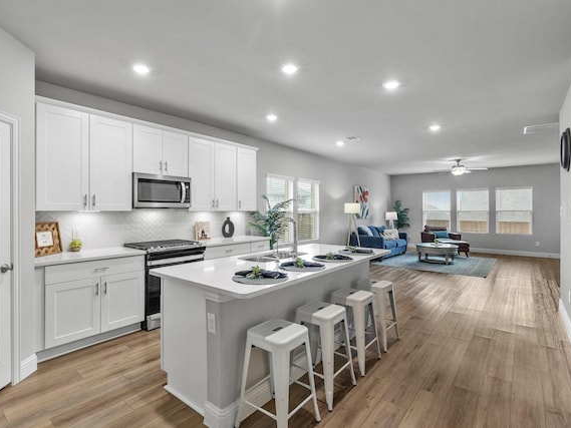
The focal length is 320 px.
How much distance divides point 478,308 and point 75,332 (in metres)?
4.91

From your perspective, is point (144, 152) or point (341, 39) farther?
point (144, 152)

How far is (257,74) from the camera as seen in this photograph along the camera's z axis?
3.14 metres

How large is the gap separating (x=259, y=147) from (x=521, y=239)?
861cm

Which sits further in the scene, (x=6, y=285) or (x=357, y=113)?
(x=357, y=113)

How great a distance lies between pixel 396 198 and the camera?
38.8 ft

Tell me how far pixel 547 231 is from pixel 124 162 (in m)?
10.9

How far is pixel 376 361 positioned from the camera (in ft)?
9.52

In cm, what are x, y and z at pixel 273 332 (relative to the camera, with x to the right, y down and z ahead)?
(-8, 76, 204)

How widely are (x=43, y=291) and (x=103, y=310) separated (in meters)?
0.58

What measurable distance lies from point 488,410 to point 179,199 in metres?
3.68

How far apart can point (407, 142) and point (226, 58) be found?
14.6ft

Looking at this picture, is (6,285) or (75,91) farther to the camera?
(75,91)

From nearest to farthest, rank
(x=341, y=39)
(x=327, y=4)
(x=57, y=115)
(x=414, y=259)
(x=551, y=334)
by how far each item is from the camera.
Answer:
1. (x=327, y=4)
2. (x=341, y=39)
3. (x=57, y=115)
4. (x=551, y=334)
5. (x=414, y=259)

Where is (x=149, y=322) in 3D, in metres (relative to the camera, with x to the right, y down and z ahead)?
(-1.53, 1.21, 3.53)

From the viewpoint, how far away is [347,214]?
28.7 feet

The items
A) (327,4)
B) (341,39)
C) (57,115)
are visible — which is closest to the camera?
(327,4)

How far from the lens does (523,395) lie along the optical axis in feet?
7.89

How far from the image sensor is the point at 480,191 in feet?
33.5

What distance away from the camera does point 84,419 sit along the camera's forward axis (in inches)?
80.8

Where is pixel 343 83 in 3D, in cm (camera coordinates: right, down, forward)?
(61, -138, 339)

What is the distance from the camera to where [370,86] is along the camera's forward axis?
347 cm

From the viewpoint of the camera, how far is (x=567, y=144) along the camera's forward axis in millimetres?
3473
